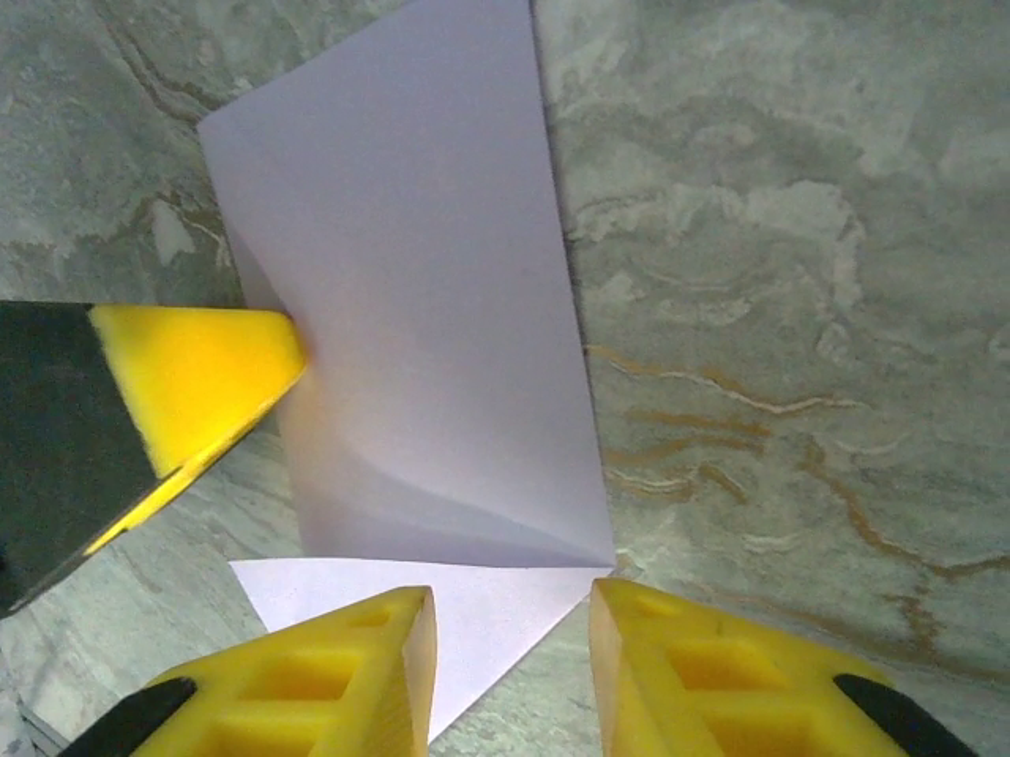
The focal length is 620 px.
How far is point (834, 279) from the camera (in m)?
0.079
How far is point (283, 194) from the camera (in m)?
0.140
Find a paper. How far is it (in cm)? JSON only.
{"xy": [384, 182], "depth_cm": 12.0}
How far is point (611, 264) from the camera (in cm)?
9.7
